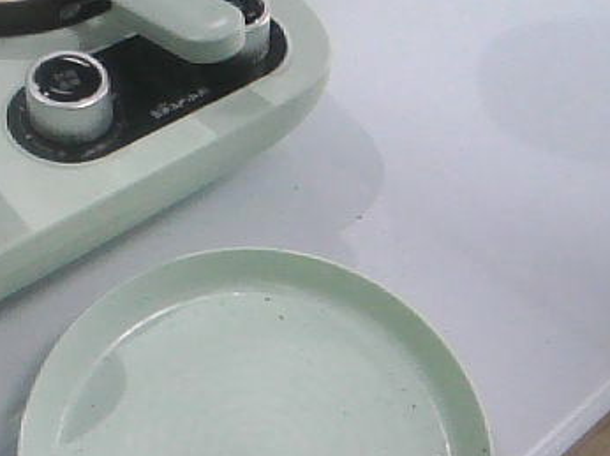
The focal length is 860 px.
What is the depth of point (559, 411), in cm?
38.9
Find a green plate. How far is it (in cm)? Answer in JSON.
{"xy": [265, 363], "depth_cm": 37.6}
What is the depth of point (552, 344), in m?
0.407
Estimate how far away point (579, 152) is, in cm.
47.2
